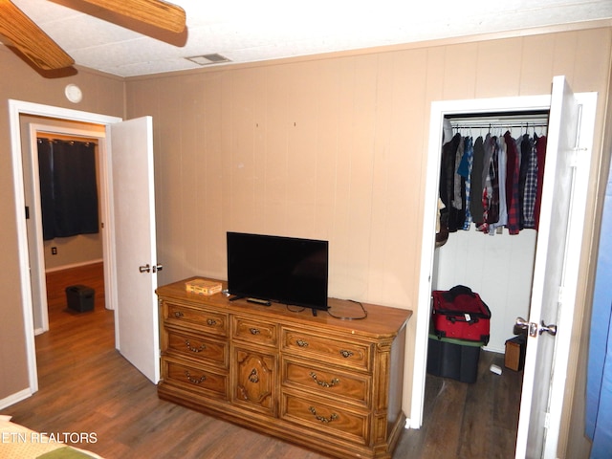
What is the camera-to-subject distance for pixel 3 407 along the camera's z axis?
269 centimetres

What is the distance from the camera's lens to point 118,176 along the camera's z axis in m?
3.21

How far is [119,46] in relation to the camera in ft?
8.41

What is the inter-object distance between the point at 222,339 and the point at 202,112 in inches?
68.3

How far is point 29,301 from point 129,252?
29.5 inches

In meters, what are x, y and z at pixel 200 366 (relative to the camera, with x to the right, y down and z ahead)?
(-0.74, 0.96, 2.72)

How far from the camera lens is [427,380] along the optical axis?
327 centimetres

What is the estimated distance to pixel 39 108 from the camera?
2.83m

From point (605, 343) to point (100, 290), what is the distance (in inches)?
224

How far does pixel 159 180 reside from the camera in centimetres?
334

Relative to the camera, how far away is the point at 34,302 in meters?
3.93

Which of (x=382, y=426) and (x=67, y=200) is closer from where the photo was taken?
(x=382, y=426)

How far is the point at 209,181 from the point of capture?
10.2 ft

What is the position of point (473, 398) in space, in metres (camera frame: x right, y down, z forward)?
(1.28, 1.29, 2.99)

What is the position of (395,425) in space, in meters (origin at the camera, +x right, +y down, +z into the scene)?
(0.55, 1.21, 2.43)

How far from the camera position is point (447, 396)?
3.01m

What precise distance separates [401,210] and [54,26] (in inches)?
90.5

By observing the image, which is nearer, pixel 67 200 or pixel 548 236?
pixel 548 236

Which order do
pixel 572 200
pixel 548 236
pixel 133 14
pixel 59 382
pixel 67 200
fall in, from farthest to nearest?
pixel 67 200 > pixel 59 382 > pixel 572 200 > pixel 548 236 > pixel 133 14

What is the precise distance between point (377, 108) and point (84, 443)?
274 centimetres

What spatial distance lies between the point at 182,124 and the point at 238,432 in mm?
2324

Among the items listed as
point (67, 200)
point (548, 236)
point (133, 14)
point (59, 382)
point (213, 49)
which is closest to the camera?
point (133, 14)
